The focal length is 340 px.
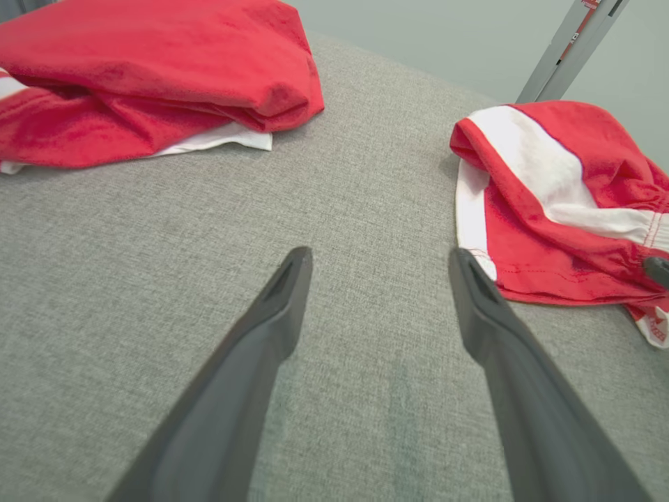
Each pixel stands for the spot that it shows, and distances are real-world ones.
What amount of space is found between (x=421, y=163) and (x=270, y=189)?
0.105 meters

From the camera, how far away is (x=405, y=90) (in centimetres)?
30.0

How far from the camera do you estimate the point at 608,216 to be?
0.567ft

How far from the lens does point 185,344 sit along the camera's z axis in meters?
0.135

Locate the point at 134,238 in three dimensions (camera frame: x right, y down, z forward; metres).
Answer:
(-0.087, -0.005, 0.156)

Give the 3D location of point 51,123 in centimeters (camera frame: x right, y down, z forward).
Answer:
(-13.2, -6.0, 16.5)

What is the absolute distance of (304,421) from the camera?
0.418ft

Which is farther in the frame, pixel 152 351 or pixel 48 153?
pixel 48 153

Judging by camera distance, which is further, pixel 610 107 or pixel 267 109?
pixel 610 107

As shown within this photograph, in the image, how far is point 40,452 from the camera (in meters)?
0.112

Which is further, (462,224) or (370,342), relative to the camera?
(462,224)

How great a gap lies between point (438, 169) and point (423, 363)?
0.451 ft

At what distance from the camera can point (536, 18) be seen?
1.687 feet

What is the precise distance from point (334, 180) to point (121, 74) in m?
0.117

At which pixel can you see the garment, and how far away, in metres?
(550, 229), 0.180 metres

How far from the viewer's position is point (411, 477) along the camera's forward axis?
4.82 inches

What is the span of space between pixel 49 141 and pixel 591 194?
287 millimetres

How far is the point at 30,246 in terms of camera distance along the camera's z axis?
14.7 cm
